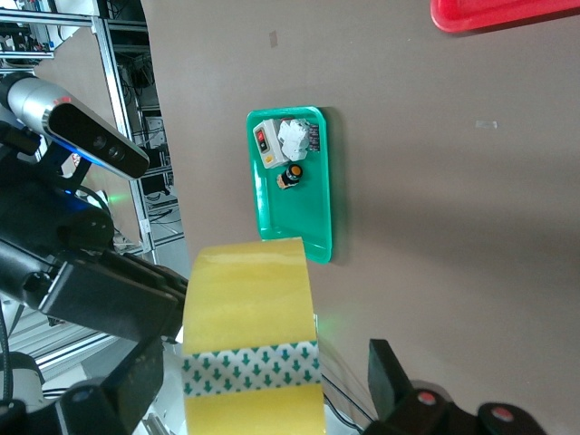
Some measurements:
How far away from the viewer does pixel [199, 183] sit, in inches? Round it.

It's about 48 inches away.

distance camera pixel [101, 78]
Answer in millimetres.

I'd estimate 1778 millimetres.

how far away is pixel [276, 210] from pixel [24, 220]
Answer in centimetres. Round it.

About 68 centimetres, straight-line.

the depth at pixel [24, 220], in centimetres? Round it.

Estimated at 22 centimetres.

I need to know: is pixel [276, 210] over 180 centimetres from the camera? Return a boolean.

False

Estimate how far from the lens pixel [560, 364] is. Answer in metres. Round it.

I'd say 0.48 metres.

